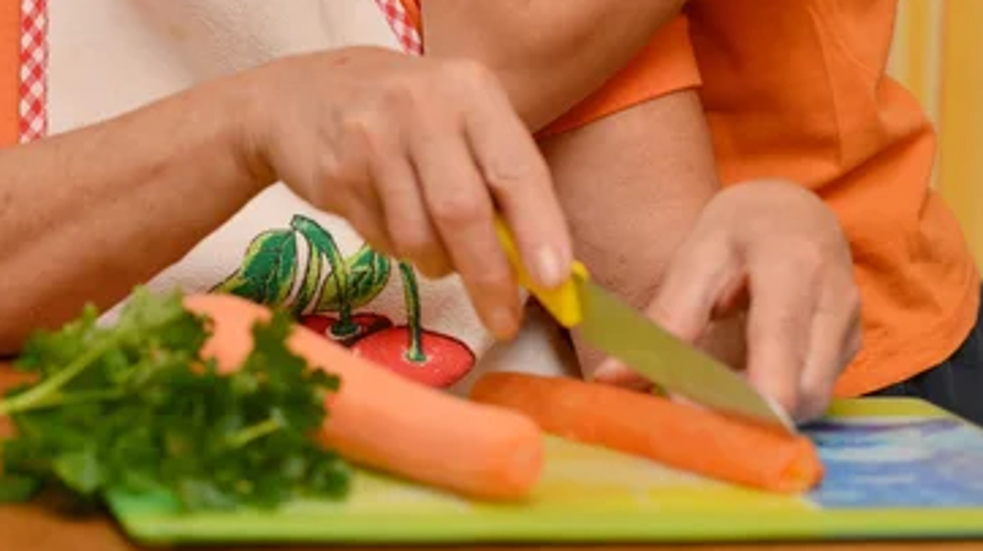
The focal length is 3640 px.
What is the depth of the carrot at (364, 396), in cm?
112.8
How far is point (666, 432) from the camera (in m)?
1.168
